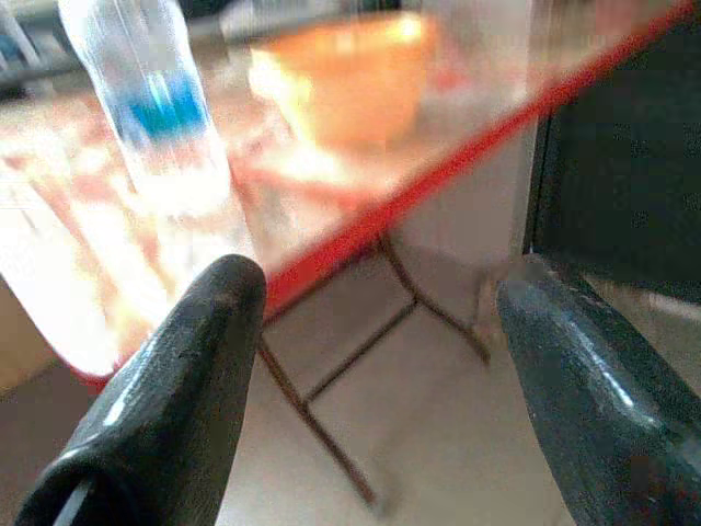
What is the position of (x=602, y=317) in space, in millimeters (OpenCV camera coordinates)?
(39, 9, 72)

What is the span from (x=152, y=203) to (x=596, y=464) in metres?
0.26

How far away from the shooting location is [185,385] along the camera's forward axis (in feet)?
0.20

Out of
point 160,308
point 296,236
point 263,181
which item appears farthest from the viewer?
point 263,181

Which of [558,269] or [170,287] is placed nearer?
[558,269]

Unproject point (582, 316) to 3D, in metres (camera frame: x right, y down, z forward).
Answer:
(0.036, 0.009, 0.073)

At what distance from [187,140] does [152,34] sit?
0.170 feet

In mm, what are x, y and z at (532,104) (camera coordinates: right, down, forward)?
(134, -121, 344)

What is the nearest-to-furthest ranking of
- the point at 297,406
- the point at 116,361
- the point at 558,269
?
the point at 558,269, the point at 116,361, the point at 297,406

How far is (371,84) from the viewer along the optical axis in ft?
0.87

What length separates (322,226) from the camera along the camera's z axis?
0.726 ft

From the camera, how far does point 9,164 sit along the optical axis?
15.19 inches

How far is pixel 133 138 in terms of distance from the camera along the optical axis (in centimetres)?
22.7

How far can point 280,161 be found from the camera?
300 mm

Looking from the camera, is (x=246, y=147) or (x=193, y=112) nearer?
(x=193, y=112)

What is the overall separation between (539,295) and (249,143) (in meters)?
0.30

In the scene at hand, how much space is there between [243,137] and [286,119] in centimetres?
4.1

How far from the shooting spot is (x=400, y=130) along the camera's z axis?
307mm

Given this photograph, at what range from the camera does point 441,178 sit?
0.917 feet

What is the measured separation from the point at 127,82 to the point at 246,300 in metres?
0.18

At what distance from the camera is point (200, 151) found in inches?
9.75

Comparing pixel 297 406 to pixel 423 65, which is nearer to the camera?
pixel 423 65

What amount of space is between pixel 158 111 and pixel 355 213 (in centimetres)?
11.1
